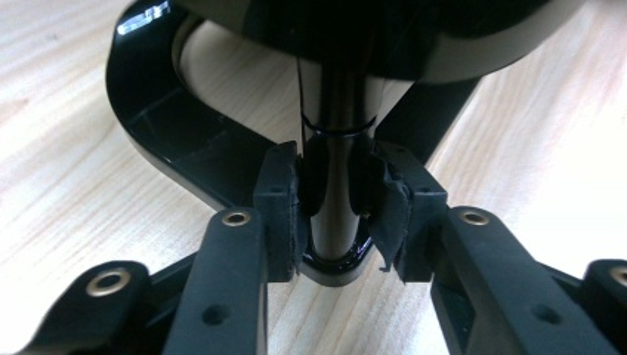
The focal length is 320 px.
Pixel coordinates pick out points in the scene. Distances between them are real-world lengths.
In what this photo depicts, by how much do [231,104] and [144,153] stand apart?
0.184 feet

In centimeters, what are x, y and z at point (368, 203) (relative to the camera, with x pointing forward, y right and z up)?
(9.3, 1.6, -0.7)

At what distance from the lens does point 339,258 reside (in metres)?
0.101

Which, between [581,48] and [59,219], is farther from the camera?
[581,48]

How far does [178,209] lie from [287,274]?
0.083m

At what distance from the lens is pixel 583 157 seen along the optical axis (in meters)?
0.156

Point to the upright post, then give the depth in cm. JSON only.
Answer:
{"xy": [336, 184], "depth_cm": 8.3}

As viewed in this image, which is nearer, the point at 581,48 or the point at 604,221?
the point at 604,221

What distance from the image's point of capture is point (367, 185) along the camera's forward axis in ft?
0.297

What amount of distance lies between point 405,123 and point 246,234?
116mm

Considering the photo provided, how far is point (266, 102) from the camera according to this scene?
0.186 m

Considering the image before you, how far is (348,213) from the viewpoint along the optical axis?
0.294ft

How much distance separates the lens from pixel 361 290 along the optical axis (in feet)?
0.395

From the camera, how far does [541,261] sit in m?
0.125

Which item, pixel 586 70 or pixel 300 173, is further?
pixel 586 70

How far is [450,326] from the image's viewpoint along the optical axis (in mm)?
63

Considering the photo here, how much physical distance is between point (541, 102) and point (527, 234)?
0.295 ft

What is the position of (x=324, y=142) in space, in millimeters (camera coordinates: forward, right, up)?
(76, 3, 8)
